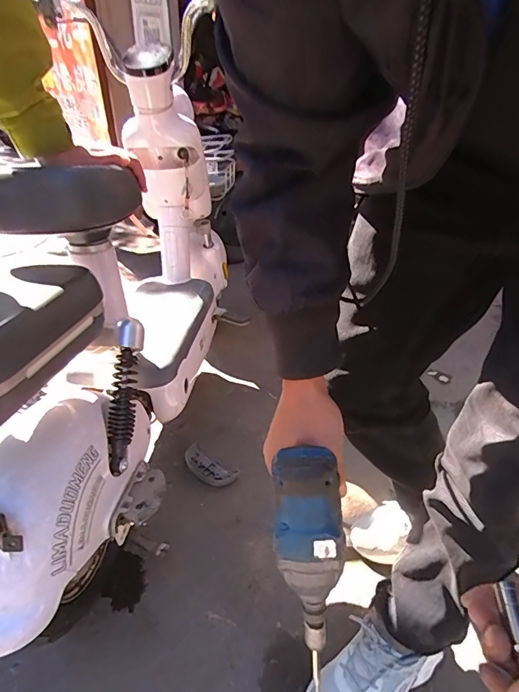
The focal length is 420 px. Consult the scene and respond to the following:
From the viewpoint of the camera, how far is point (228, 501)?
98.6 cm

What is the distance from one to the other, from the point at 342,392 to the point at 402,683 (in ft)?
1.631

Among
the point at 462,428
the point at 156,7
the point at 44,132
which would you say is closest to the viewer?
the point at 462,428

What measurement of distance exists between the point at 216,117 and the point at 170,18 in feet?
1.929

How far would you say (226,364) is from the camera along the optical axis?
4.734ft

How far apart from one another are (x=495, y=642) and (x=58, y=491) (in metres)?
0.544

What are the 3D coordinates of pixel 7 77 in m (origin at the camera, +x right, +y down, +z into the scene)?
(-0.343, -0.366, 0.566)

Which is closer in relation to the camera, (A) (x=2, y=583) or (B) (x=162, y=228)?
(A) (x=2, y=583)

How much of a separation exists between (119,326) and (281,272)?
1.542ft

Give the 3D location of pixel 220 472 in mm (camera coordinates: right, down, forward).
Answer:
(-100, 325, 1069)

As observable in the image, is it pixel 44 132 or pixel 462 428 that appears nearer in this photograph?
pixel 462 428

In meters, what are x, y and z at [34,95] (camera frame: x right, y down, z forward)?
(-0.326, -0.363, 0.602)

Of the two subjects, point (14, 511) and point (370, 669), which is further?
point (370, 669)

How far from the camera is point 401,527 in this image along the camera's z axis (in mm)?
845

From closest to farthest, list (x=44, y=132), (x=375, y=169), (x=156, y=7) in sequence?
1. (x=375, y=169)
2. (x=44, y=132)
3. (x=156, y=7)

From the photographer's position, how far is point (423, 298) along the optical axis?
1.716 ft

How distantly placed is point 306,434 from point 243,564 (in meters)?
0.596

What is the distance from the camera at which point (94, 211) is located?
642 millimetres

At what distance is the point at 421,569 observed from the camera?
60.1 cm

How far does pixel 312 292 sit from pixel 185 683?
703 mm

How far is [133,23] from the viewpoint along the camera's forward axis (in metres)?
1.512

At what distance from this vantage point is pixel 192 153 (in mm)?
1139

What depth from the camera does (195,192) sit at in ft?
3.881
